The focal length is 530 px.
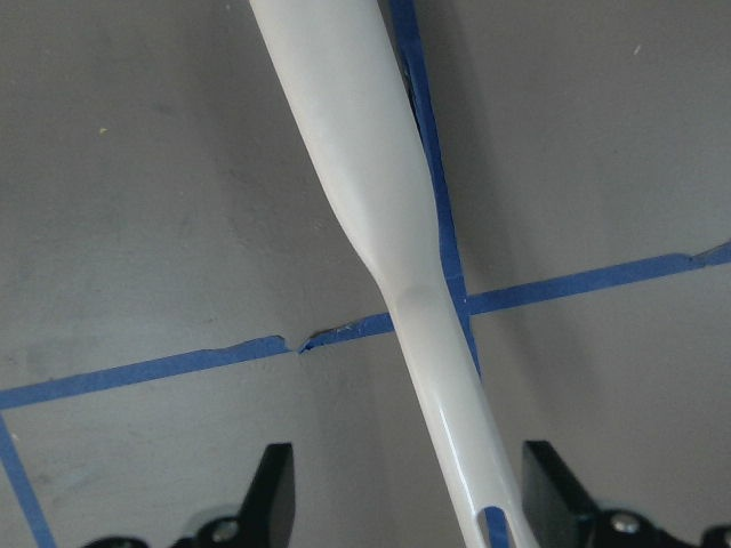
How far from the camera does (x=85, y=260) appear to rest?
24.2cm

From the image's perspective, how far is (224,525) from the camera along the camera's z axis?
0.351ft

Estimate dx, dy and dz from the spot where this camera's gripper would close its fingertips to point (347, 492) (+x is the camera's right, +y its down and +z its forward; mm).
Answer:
(-22, 54, 112)

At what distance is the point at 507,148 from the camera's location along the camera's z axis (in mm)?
227

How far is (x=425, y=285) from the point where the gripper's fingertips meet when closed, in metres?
0.059

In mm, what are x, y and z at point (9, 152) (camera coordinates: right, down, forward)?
(-156, -54, 230)

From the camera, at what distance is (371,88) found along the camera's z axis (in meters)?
0.172

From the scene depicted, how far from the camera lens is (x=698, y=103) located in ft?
0.727

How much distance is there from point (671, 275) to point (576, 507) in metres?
0.164

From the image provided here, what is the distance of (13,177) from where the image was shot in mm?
233

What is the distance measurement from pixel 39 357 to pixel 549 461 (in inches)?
9.33

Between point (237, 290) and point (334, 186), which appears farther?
point (237, 290)

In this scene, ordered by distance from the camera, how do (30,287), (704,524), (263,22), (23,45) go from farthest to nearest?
(704,524), (30,287), (23,45), (263,22)

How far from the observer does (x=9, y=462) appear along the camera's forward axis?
270mm

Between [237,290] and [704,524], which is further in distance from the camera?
[704,524]

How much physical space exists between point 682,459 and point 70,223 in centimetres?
31.5

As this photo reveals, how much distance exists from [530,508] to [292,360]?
136mm

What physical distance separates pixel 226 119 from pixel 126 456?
0.574ft

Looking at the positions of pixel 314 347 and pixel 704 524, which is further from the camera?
pixel 704 524

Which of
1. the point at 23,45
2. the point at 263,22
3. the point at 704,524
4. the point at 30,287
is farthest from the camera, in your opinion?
the point at 704,524

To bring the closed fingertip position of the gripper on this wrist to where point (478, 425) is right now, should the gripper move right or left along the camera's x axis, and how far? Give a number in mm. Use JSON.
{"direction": "right", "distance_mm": 26}

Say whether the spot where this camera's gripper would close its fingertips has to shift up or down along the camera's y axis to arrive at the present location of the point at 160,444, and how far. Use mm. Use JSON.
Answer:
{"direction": "down", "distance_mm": 27}

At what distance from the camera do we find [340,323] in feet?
0.816

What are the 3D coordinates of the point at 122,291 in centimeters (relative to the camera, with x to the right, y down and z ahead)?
(-11.3, 0.7, 24.6)

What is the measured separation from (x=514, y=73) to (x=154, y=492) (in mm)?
265

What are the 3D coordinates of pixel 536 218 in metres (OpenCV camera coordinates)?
(0.075, -0.025, 0.235)

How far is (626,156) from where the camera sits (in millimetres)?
228
